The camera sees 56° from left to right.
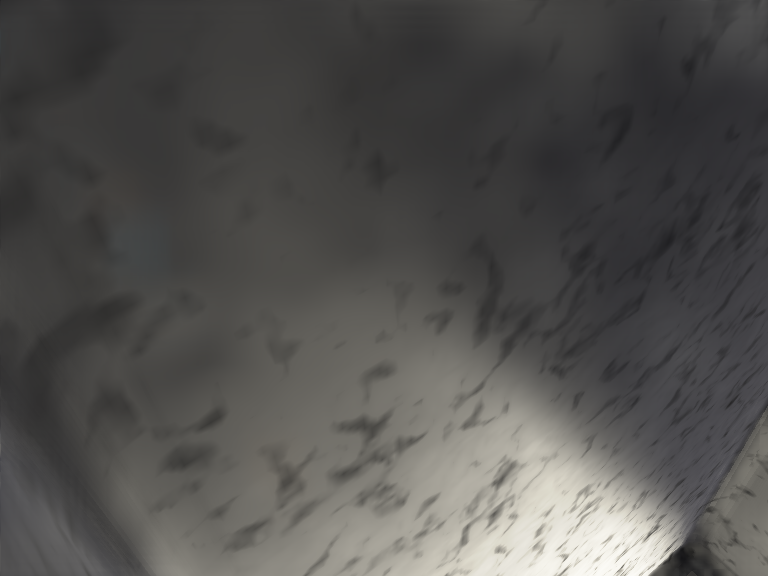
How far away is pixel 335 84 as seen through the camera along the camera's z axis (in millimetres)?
227

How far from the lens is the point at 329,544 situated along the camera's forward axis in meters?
0.42

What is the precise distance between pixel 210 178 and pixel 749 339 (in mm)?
690

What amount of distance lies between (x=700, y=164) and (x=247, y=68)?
316mm

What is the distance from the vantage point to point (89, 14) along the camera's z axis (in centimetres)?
17.1

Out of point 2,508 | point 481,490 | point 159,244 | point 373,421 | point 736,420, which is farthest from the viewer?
point 736,420

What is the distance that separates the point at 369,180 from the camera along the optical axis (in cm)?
26.2

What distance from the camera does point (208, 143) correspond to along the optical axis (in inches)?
8.33

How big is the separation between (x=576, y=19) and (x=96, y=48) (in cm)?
18.3

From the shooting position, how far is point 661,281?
1.640 feet

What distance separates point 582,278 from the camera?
42.0 cm

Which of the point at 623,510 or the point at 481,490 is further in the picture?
the point at 623,510

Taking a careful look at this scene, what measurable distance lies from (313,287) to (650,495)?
0.78 metres

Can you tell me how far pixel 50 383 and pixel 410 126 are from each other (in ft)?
0.48

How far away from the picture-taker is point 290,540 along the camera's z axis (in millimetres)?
390

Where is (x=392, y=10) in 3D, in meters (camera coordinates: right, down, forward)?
(0.003, -0.086, 0.224)

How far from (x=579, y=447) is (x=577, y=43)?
0.41 m

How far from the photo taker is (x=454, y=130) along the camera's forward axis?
275mm

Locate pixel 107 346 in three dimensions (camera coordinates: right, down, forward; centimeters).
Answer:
(-8.8, 1.9, 23.2)

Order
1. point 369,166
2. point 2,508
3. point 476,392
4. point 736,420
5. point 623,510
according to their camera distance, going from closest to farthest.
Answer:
1. point 2,508
2. point 369,166
3. point 476,392
4. point 623,510
5. point 736,420

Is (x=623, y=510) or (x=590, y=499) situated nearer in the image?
(x=590, y=499)

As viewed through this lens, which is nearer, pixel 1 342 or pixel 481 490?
pixel 1 342

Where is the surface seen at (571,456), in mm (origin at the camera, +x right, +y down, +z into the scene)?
(158, 142, 612)
